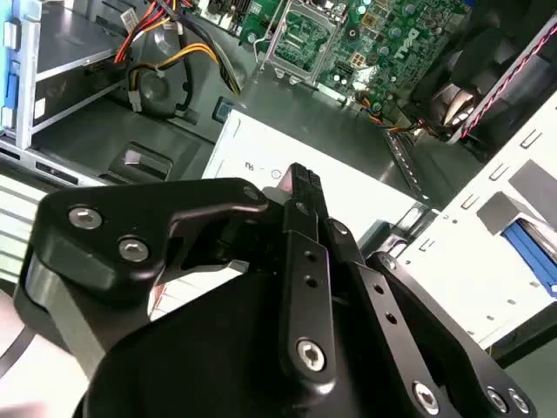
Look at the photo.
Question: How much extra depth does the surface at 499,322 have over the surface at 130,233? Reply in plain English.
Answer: By about 42.7 centimetres.

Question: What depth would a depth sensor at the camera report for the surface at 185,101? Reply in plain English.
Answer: 34.3 centimetres.

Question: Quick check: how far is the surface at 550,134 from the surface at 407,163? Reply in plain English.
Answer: They're about 10.4 centimetres apart.

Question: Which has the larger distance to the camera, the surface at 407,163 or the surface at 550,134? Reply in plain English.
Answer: Probably the surface at 407,163.

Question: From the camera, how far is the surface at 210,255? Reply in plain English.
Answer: Roughly 10.6 centimetres from the viewpoint.

